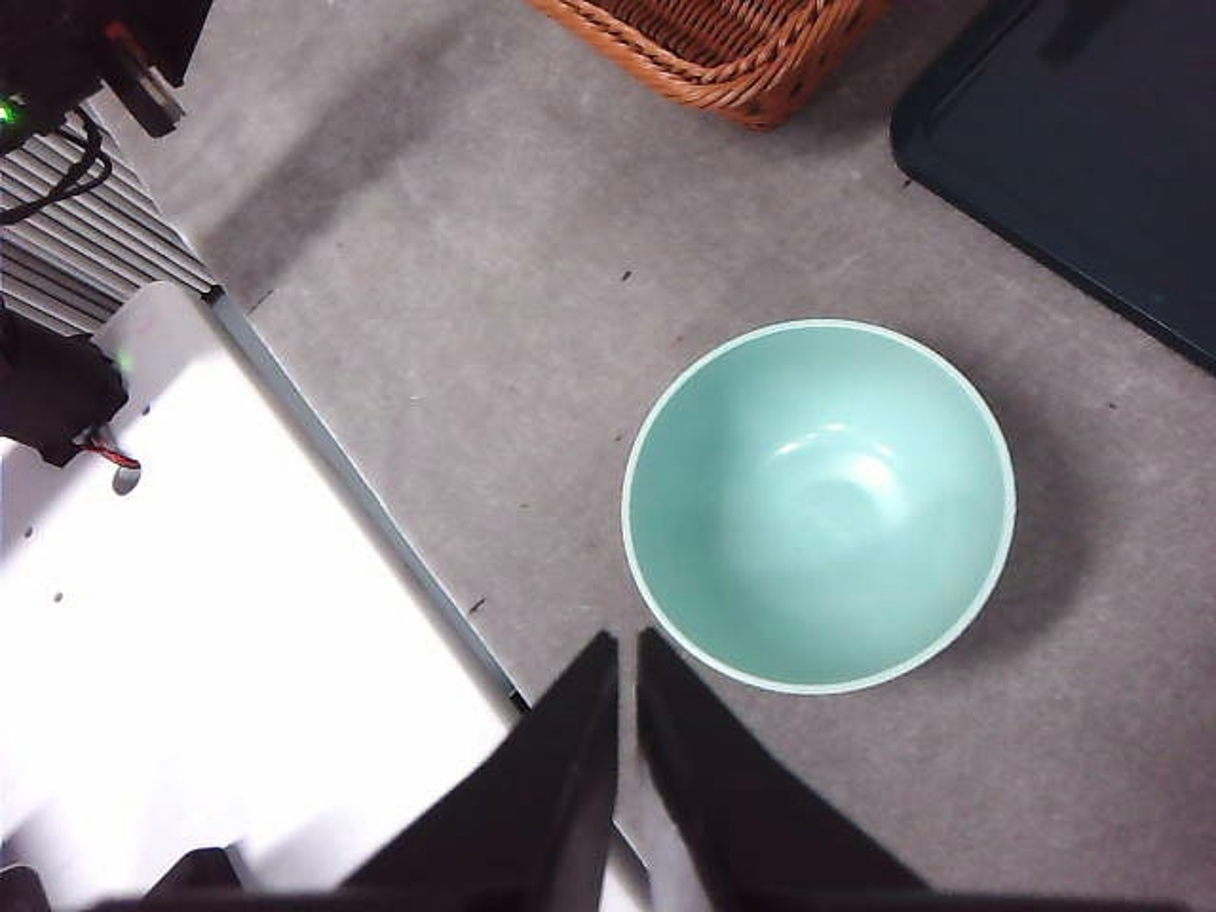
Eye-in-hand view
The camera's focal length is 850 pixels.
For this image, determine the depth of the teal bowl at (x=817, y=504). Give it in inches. About 12.6 inches
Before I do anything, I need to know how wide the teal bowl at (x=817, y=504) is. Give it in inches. About 4.6 inches
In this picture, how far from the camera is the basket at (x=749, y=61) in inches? About 12.4 inches
